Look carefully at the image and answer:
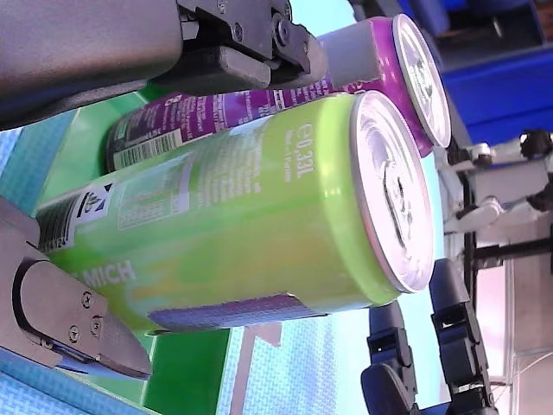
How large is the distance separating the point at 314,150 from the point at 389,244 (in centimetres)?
2.8

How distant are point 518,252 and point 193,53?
2700mm

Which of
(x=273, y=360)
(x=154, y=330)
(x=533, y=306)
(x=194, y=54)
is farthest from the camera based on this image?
(x=533, y=306)

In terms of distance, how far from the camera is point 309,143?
0.435 feet

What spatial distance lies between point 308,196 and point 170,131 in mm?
115

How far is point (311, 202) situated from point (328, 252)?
0.038 ft

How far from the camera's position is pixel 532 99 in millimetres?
2659

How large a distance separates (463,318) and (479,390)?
45mm

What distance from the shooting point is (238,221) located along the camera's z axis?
0.140m

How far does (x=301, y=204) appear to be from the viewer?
0.130 m

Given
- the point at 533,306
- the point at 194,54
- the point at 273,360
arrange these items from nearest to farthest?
the point at 194,54, the point at 273,360, the point at 533,306

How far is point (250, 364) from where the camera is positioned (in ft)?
1.107

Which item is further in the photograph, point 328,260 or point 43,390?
point 43,390

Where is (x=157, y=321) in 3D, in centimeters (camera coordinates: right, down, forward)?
(-2.3, 2.5, 16.9)

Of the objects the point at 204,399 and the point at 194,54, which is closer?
the point at 194,54

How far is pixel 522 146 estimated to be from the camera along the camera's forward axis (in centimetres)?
198.3

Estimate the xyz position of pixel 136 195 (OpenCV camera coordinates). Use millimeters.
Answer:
(-28, -11, 162)

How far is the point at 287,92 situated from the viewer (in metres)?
0.203

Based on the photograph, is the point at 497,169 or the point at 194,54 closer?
the point at 194,54

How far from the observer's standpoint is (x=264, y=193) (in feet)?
0.447

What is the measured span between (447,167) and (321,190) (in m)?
2.385

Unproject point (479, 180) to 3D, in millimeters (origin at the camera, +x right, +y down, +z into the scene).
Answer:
(1413, -326, 3114)

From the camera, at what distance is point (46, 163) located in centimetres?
18.8
